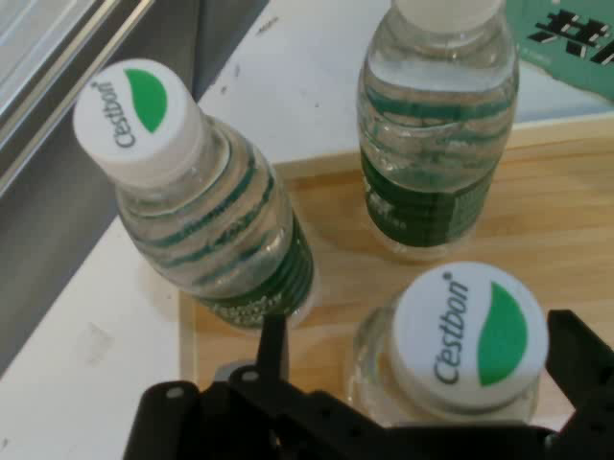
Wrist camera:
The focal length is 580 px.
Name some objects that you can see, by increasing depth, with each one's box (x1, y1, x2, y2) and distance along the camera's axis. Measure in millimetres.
clear plastic water bottle: [346, 263, 549, 426]; 133 mm
clear plastic water bottle: [74, 59, 315, 328]; 185 mm
clear plastic water bottle: [358, 0, 519, 260]; 186 mm
wooden tray: [181, 118, 614, 428]; 326 mm
green sign: [507, 0, 614, 100]; 328 mm

